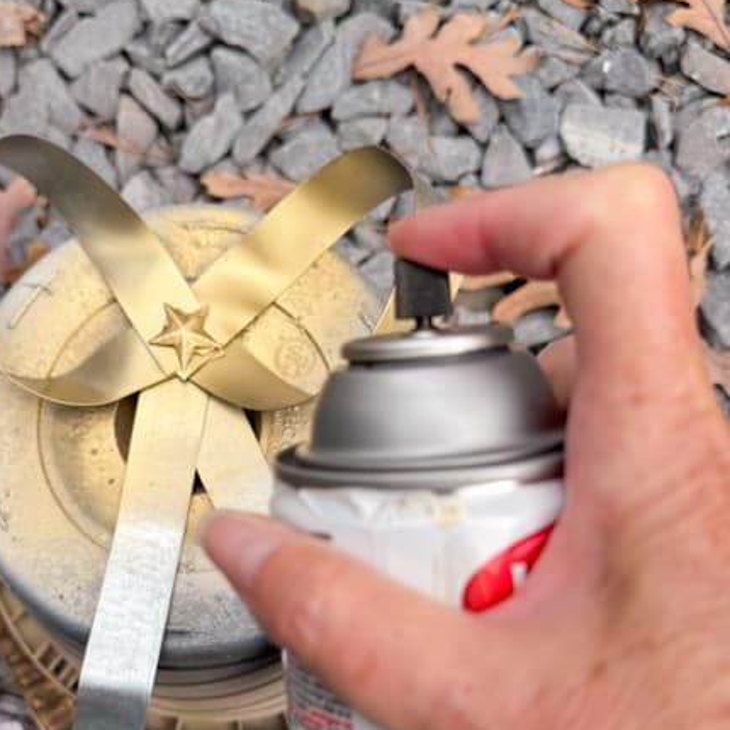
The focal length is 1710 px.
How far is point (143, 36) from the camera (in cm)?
74.5
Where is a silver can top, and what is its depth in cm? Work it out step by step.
Position in the image: (433, 413)
Edges: (280, 454), (552, 399)
Span in pixels = sqrt((552 - 280)**2 + (454 - 399)**2) = 278 px
Physical span ~ 6.5 cm
Depth = focal length * physical span / span in pixels = 1710 * 6.5 / 278 = 40.0 cm
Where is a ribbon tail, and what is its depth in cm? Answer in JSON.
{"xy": [129, 634], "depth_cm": 54.0}
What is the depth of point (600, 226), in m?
0.42
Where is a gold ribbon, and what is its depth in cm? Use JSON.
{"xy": [179, 420], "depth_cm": 56.1}
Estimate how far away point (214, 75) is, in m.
0.74
